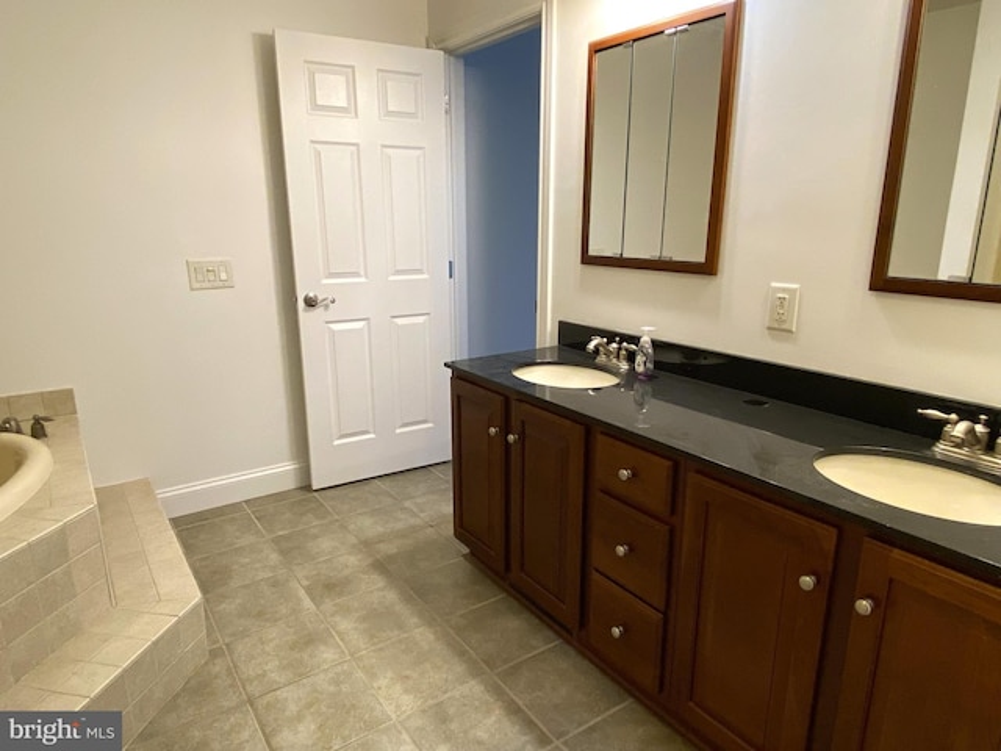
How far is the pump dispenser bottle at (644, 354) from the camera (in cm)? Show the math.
Opposite edges: (646, 326), (643, 376)
Physical span ≈ 15.3 cm
Apparent span = √((646 − 643)² + (376 − 326)²) = 50 px
Focal length ≈ 620 px
Depth = focal length × physical span / apparent span = 620 × 15.3 / 50 = 189.7 cm
